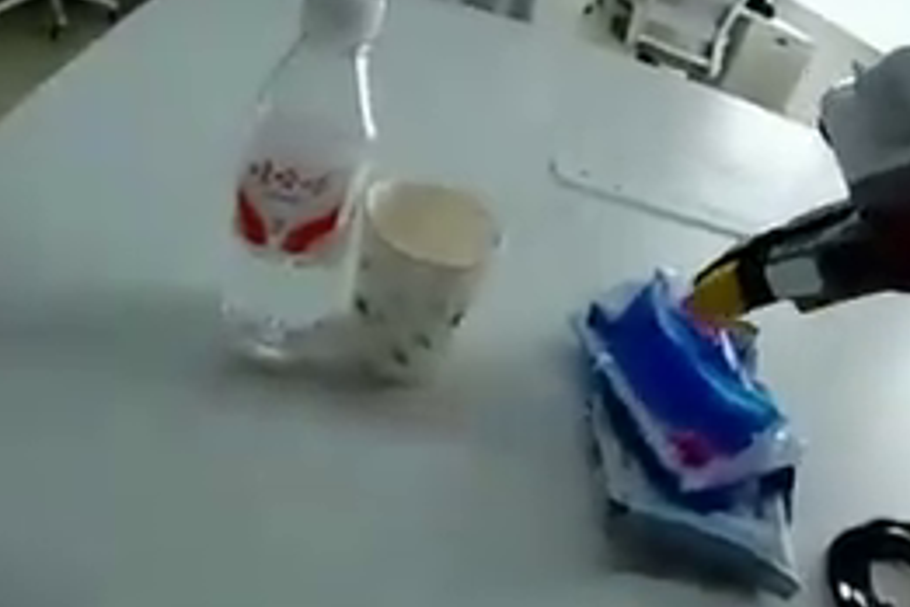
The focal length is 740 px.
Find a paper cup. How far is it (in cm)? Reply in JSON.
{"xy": [406, 270], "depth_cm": 31.1}
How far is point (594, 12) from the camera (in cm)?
340.1
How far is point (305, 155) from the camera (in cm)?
27.9
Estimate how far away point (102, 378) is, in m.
0.297
